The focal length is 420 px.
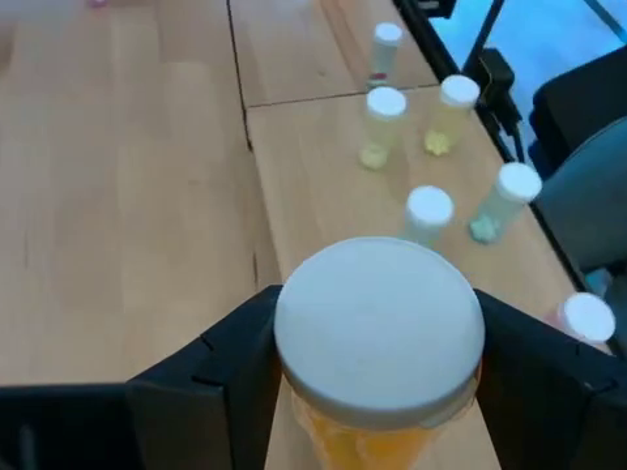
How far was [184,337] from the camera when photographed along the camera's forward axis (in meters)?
0.302

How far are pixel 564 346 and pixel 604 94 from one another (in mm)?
910

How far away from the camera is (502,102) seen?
385 millimetres

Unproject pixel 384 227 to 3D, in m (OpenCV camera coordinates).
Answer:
(0.051, -0.005, 0.302)

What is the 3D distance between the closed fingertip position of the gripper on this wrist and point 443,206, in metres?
0.145

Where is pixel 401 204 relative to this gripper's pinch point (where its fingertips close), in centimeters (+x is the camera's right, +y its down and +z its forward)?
(4.9, -4.3, 20.4)

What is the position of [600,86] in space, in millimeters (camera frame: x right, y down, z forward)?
(552, -286, 778)

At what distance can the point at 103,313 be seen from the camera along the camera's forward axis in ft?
1.011

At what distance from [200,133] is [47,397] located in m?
0.387

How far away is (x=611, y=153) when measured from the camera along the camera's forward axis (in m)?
0.654

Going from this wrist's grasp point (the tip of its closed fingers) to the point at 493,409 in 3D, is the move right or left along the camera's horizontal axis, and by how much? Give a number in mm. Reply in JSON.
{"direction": "right", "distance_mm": 22}

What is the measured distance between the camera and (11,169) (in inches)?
14.49

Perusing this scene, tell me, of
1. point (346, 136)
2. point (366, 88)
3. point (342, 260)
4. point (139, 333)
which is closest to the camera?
point (342, 260)

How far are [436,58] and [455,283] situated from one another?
0.441m

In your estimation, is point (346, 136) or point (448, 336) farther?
point (346, 136)

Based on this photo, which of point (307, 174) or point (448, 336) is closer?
point (448, 336)

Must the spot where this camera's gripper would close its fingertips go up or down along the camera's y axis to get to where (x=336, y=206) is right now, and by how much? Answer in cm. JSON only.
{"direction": "up", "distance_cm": 4.0}

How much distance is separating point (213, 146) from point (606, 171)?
0.622 m

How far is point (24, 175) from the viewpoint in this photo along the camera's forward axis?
36.6cm

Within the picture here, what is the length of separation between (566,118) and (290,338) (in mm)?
858

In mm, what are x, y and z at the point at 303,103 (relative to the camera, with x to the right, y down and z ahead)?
(-8, -111, 359)

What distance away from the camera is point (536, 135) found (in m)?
0.821

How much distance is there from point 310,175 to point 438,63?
250 millimetres

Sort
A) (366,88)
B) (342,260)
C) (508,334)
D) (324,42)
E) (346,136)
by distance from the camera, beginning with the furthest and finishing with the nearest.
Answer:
1. (324,42)
2. (366,88)
3. (346,136)
4. (342,260)
5. (508,334)

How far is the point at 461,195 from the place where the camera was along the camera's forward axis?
1.045 ft

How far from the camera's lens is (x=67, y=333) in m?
0.300

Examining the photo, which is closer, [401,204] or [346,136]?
[401,204]
